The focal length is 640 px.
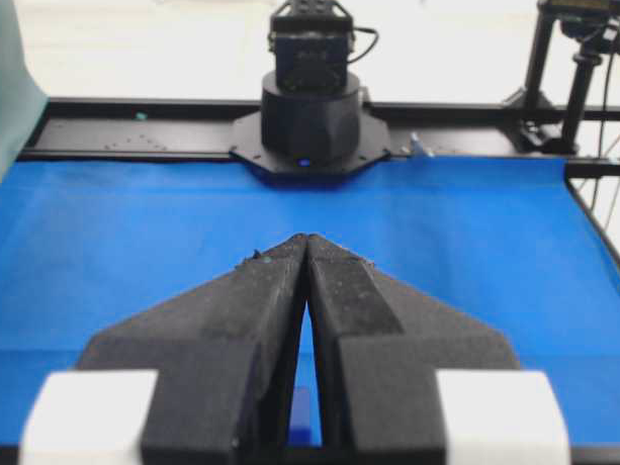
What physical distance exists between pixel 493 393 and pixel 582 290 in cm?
57.1

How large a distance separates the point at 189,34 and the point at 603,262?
2.756m

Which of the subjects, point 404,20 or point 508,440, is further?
point 404,20

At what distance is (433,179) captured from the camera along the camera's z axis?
0.760 metres

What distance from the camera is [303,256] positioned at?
14.7 centimetres

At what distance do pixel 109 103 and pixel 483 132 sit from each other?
0.530m

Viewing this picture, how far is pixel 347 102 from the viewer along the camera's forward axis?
2.440 feet

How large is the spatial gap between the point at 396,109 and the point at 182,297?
0.845 m

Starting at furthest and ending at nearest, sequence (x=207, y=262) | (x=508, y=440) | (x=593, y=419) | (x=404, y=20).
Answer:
1. (x=404, y=20)
2. (x=207, y=262)
3. (x=593, y=419)
4. (x=508, y=440)

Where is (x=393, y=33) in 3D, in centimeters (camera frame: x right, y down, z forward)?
(37.2, -88.2, 285.2)

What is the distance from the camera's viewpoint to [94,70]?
262.8cm

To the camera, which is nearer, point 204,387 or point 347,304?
point 204,387

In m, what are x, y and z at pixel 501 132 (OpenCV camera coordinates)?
(0.263, -0.137, 0.888)

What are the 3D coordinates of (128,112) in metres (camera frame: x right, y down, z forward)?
(-0.262, -0.173, 0.924)

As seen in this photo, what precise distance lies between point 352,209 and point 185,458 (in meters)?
0.641

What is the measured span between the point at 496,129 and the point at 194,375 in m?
0.873

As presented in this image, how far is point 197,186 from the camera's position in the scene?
743 millimetres

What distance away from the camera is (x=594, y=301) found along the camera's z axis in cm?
58.4

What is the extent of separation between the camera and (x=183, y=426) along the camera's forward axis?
0.074m

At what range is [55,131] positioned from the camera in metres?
0.869

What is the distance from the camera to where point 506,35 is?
2825mm

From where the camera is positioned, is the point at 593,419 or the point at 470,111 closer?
the point at 593,419

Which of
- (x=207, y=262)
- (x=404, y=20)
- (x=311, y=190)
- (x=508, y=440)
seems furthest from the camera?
(x=404, y=20)
